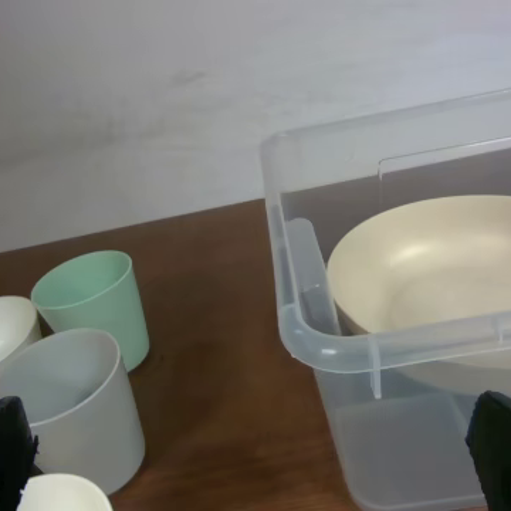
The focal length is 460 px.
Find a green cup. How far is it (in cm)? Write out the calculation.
Location: (81, 307)
Endpoints: (50, 325), (140, 304)
Size in the image = sqrt((140 - 50)**2 + (325 - 304)**2) = 92 px
Physical size ~ 6.5 cm
Distance = focal length * physical size / size in the image = 460 * 6.5 / 92 = 32.5 cm
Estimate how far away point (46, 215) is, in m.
0.61
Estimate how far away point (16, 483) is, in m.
0.09
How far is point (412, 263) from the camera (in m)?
0.38
